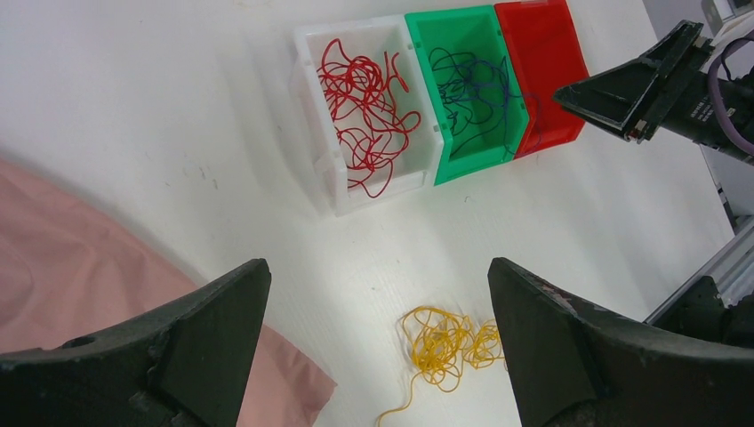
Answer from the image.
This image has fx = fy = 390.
For the shortest reach from an image edge to the pink cloth seen at (84, 277), should the arm enter from the left or right edge?
Answer:
Left.
Would the centre of the photo get closer to the pink cloth seen at (84, 277) if the pink cloth seen at (84, 277) were nudged slightly rightward?
Answer:
Yes.
